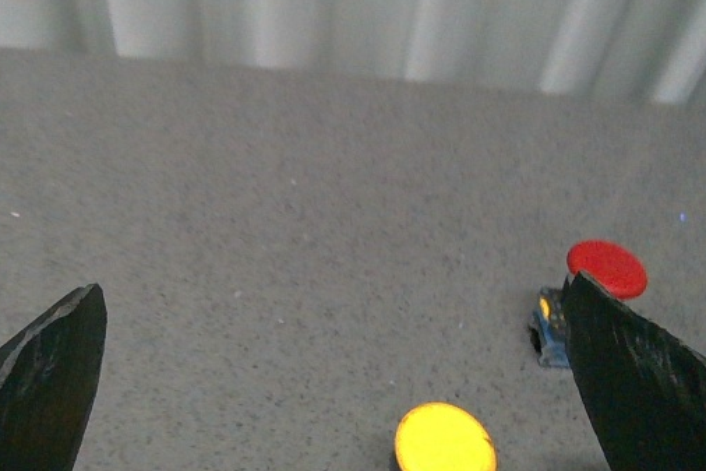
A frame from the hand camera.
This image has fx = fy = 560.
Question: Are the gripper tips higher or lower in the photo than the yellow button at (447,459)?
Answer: higher

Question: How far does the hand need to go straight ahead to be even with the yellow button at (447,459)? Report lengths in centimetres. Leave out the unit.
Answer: 5.1

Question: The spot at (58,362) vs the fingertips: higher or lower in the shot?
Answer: lower

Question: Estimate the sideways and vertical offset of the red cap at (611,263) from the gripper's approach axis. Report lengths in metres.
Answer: 0.167 right and 0.115 down

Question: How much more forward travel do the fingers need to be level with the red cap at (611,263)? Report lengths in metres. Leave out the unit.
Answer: 0.149

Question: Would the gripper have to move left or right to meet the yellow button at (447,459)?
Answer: right

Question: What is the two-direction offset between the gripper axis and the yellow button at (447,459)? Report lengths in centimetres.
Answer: 5.6 right and 13.2 down

